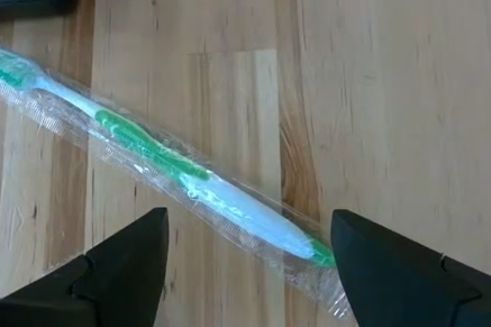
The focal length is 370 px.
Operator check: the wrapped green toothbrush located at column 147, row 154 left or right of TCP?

Left.

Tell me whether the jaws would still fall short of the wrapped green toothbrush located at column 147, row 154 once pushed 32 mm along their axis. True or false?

True.

